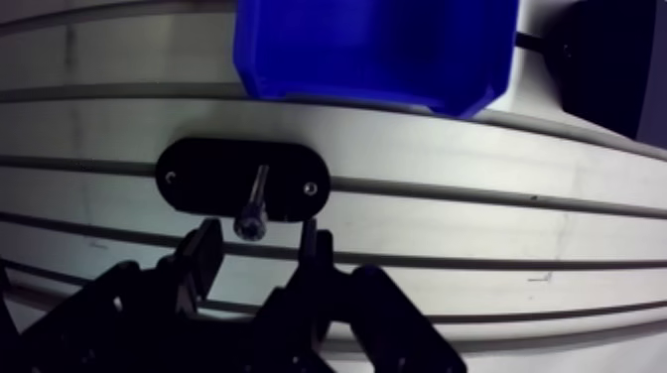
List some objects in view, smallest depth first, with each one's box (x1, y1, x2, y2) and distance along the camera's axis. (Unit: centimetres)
blue plastic bin: [234, 0, 518, 117], 17.0 cm
metal bolt: [234, 165, 269, 241], 17.2 cm
black oval plate: [156, 138, 331, 222], 20.9 cm
metal bolt: [304, 182, 318, 196], 21.4 cm

